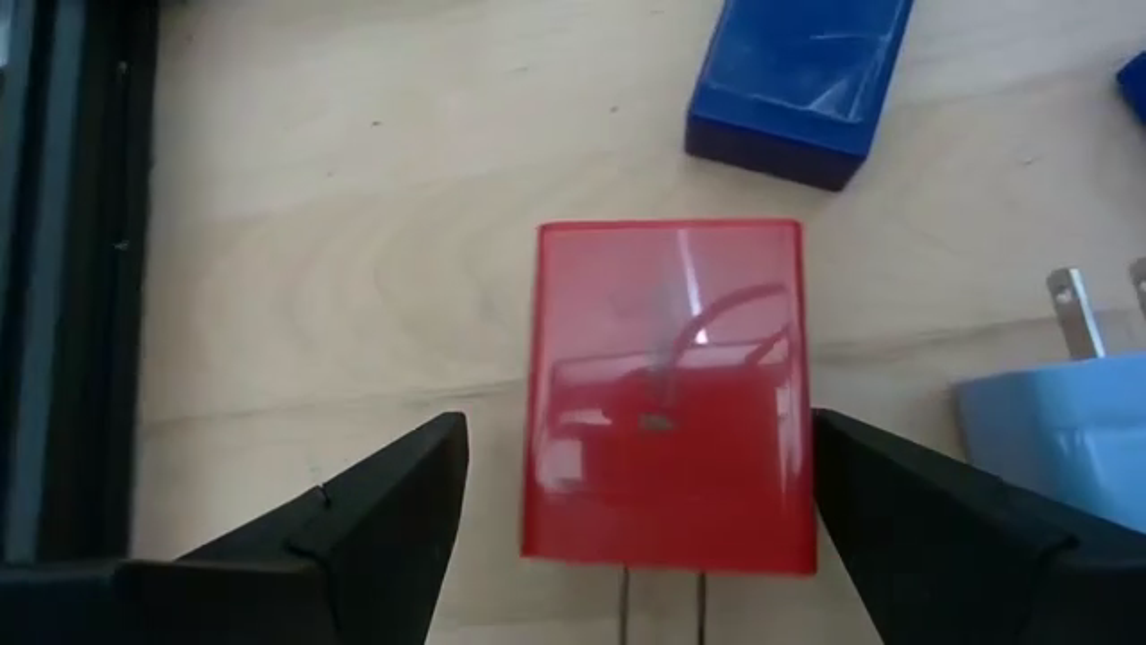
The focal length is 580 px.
Edge to edge, the glossy red block seen at (670, 430) spans 0.050 metres.
Taking depth into account, the light blue plug block seen at (1051, 420) and the glossy red block seen at (670, 430) are 0.061 metres apart.
The range from the camera to the light blue plug block seen at (1051, 420) is 0.093 metres.
